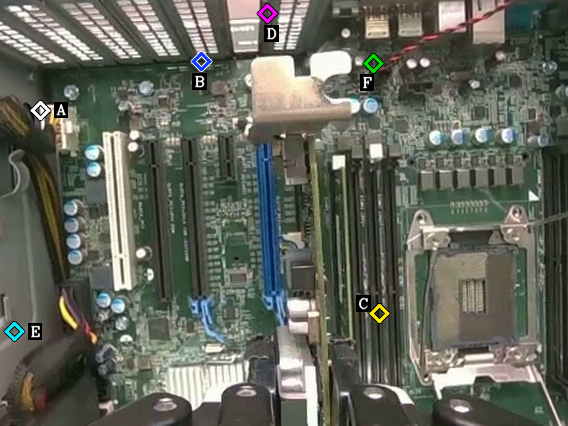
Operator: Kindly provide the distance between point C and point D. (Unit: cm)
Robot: 17.3 centimeters.
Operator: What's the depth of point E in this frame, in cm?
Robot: 22.5 centimeters.
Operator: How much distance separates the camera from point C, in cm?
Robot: 28.1 centimeters.
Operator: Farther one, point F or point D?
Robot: Point F.
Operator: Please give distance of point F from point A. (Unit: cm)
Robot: 17.9 centimeters.
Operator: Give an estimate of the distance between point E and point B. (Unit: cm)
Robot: 16.8 centimeters.
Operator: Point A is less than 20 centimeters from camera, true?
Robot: No.
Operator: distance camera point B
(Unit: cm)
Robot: 27.0 centimeters.
